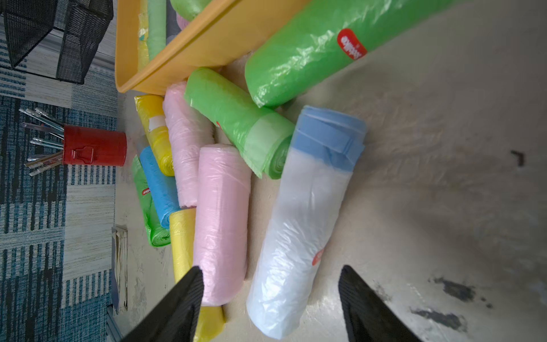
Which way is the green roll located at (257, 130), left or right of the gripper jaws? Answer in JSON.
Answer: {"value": "left"}
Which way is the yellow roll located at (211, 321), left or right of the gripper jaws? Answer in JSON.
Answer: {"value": "left"}
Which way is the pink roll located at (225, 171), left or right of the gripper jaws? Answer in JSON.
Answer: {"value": "left"}
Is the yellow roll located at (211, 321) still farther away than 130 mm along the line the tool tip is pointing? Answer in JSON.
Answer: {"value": false}
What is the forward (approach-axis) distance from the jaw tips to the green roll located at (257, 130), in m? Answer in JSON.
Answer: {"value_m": 0.084}
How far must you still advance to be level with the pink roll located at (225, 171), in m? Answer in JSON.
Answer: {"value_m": 0.091}
